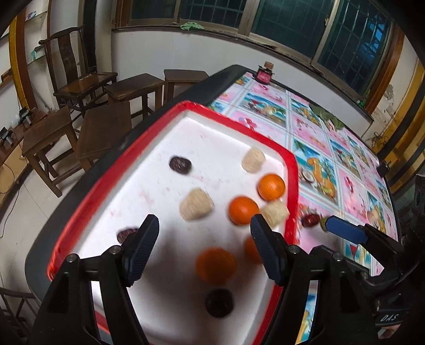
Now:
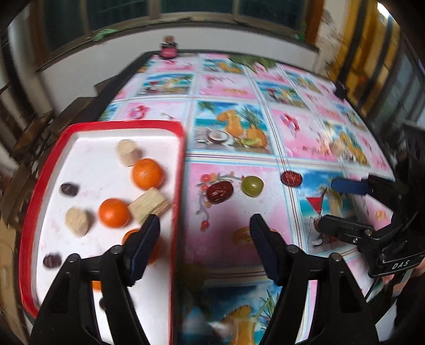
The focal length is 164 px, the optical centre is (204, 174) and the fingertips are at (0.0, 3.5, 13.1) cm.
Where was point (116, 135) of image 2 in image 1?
[233, 136]
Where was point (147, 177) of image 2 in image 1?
[278, 190]
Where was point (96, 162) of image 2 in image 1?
[213, 152]
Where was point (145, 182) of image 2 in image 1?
[275, 193]
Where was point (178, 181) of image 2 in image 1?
[294, 203]
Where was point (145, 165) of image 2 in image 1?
[278, 180]
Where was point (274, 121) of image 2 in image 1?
[340, 179]
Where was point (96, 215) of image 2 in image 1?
[212, 205]
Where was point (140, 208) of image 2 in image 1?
[275, 216]
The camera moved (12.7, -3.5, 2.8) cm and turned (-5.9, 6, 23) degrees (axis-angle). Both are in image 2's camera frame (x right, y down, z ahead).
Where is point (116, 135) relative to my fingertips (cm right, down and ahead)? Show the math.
In image 1: (233, 136)
Lens distortion: too large to triangulate
Depth by eye ≈ 22.6 cm
Right of the camera ≈ -13.8 cm
Down from the camera ≈ -6.1 cm
From the fingertips = (right, down, depth) - fingertips = (-13.8, -6.1, 22.6) - (0.0, 3.5, 13.1) = (-13.8, -9.6, 9.5) cm
Would the fingertips close on that exact spot? no
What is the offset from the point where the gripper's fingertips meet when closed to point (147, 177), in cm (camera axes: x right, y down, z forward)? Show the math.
In image 1: (278, 190)
Lens distortion: too large to triangulate
Depth by eye ≈ 16.5 cm
Right of the camera ≈ -5.9 cm
Down from the camera ≈ 0.4 cm
From the fingertips = (right, down, depth) - fingertips = (-5.9, 0.4, 16.5) - (0.0, 3.5, 13.1) = (-5.9, -3.1, 3.4) cm
Would the fingertips close on that exact spot? no
